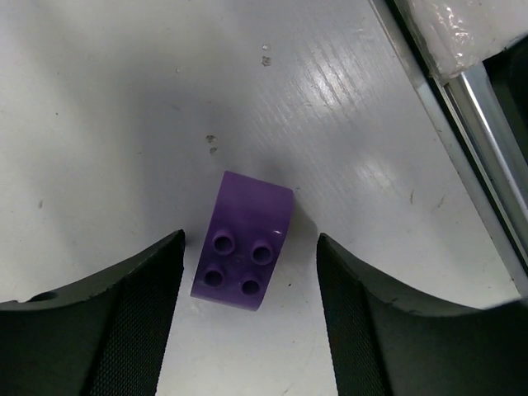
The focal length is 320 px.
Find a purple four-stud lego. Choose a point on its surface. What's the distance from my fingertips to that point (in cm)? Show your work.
Where the fingertips would meet: pixel (250, 238), depth ~ 14.9 cm
Purple four-stud lego: pixel (243, 242), depth ~ 13.5 cm
Forward = object depth - fingertip depth = 13.5 - 14.9 = -1.4 cm
Right of the fingertips ~ -0.2 cm
Down from the fingertips ~ 0.0 cm
Total distance = sqrt(forward**2 + right**2 + down**2) = sqrt((-1.4)**2 + (-0.2)**2 + 0.0**2) = 1.4 cm
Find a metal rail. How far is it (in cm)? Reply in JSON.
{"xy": [470, 124], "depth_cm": 13.8}
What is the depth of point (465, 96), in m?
0.133
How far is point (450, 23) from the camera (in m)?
0.123
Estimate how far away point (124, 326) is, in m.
0.087
